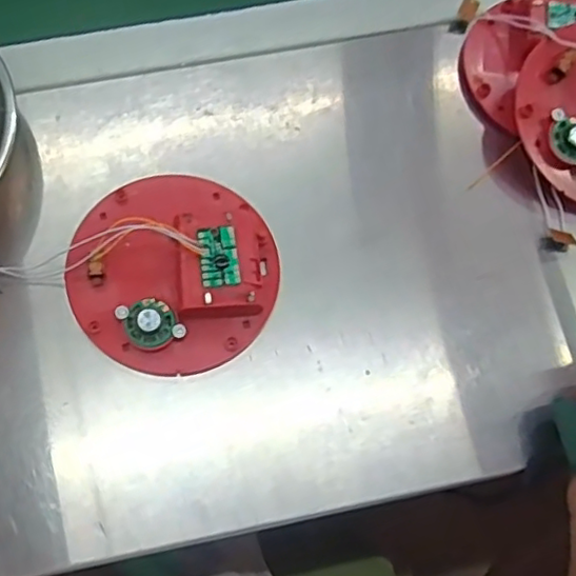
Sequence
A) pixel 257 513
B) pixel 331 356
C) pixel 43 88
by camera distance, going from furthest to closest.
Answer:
pixel 43 88
pixel 331 356
pixel 257 513

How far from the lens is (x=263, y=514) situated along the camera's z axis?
34.3cm

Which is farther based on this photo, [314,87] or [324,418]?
[314,87]

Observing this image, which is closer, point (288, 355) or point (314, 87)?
point (288, 355)

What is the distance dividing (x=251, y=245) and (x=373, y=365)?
98mm

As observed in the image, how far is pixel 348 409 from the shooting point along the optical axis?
370 millimetres

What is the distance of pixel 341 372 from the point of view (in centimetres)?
37.7

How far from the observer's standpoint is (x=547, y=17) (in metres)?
0.457

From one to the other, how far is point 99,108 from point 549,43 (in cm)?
28.5

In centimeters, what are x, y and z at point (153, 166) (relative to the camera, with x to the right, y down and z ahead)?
(-8.8, -7.6, 40.6)

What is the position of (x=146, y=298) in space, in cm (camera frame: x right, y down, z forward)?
(-8.3, 0.7, 36.2)

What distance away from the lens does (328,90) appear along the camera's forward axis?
17.53 inches

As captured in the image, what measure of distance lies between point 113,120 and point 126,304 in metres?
0.132

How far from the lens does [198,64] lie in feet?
1.443

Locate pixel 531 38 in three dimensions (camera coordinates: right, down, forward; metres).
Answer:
(0.152, -0.160, 0.458)

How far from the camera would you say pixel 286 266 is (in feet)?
1.292

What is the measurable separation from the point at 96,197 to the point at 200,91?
4.02 inches

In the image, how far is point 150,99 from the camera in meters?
0.424

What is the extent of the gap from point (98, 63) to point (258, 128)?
12.0cm

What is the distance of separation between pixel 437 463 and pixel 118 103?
297 millimetres

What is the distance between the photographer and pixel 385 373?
0.379 metres

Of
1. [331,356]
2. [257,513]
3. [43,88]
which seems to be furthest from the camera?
[43,88]

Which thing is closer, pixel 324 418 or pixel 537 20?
pixel 324 418
